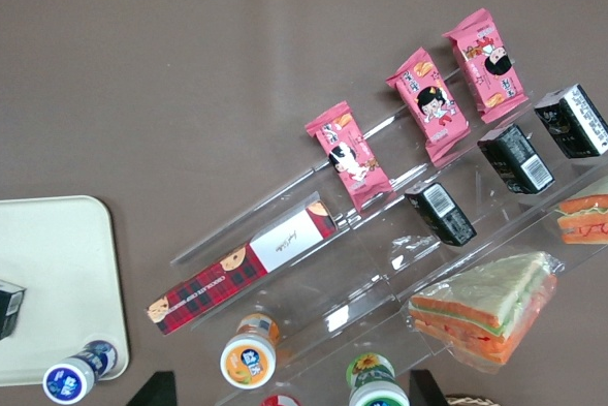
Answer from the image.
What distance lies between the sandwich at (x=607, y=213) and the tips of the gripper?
around 34 cm

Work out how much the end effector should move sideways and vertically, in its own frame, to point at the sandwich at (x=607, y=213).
27 cm right and 5 cm up

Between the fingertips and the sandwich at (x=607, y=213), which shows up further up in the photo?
the sandwich at (x=607, y=213)

